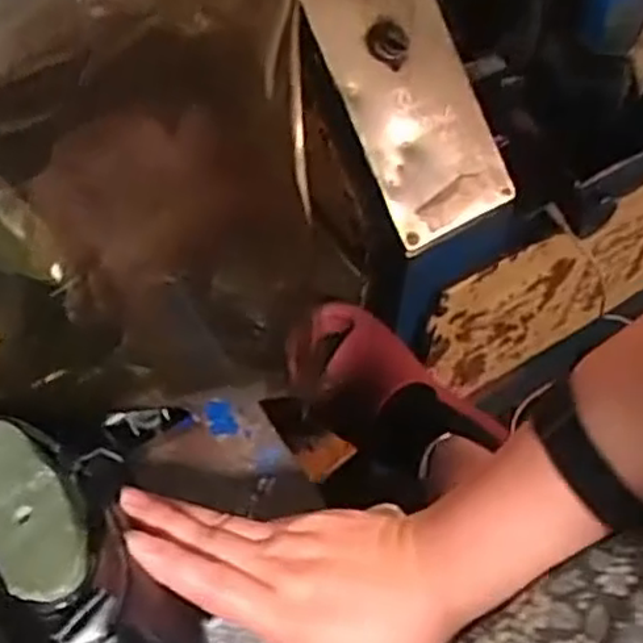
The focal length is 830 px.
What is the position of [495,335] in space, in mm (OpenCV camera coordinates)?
(203, 16, 974)

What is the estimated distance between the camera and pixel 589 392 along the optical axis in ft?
1.229

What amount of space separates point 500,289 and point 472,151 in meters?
0.185

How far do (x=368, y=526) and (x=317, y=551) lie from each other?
32mm

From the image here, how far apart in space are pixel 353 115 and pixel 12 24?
1.589 ft

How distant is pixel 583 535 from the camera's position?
37.9 cm

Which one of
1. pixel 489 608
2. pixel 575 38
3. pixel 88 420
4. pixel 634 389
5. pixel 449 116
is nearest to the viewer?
pixel 634 389

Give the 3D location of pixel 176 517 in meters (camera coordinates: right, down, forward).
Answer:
(-0.073, 0.099, 0.434)

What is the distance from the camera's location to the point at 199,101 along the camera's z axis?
1.298 ft

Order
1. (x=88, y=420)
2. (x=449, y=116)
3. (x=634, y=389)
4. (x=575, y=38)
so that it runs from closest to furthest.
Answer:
1. (x=634, y=389)
2. (x=88, y=420)
3. (x=449, y=116)
4. (x=575, y=38)

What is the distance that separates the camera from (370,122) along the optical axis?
2.371 ft

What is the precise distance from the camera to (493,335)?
974mm

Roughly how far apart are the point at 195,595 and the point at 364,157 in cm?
43.1

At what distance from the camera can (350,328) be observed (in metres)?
0.794

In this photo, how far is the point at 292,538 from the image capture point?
431 millimetres

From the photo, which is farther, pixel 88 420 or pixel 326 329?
pixel 326 329

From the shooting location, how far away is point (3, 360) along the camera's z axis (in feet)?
2.136

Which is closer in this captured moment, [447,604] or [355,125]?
[447,604]

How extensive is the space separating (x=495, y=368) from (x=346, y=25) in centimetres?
51.7

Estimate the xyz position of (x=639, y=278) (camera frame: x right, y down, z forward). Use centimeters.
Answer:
(44.5, -6.1, 115.3)

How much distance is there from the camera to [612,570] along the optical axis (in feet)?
1.178

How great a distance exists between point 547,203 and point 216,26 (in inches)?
21.29

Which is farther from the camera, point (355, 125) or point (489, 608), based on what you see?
point (355, 125)
